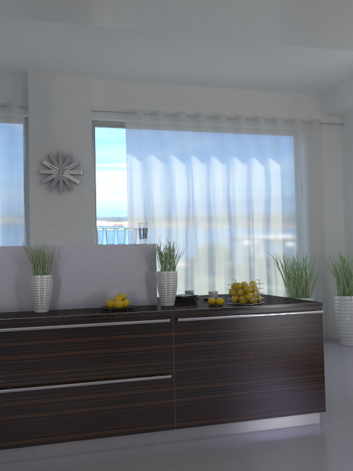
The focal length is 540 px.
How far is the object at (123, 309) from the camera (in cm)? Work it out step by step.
Edge pixels: (100, 308), (134, 306)
Actual size ≈ 23.4 cm
Size in pixels = sqrt((134 - 100)^2 + (308 - 306)^2) = 34 px
Depth = focal length * actual size / size in pixels = 540 * 23.4 / 34 = 371.6 cm
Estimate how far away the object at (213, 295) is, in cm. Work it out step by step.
Edge pixels: (204, 298), (223, 294)
Actual size ≈ 16.2 cm
Size in pixels = sqrt((223 - 204)^2 + (298 - 294)^2) = 19 px
Depth = focal length * actual size / size in pixels = 540 * 16.2 / 19 = 460.4 cm
